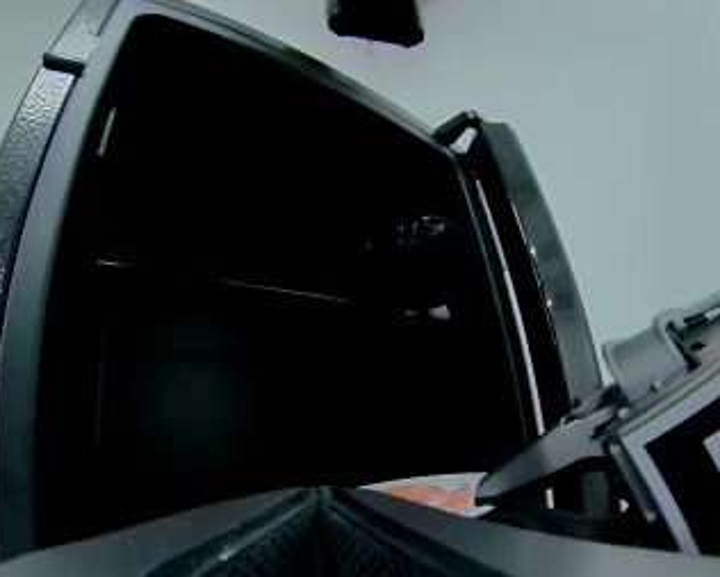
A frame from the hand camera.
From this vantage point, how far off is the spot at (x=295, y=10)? approximately 1317 mm
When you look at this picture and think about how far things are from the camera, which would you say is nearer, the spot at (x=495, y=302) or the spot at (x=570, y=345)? the spot at (x=570, y=345)
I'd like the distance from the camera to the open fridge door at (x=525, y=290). approximately 324 mm
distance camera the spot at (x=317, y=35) approximately 1368 mm
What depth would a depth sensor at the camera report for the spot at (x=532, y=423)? approximately 291 mm
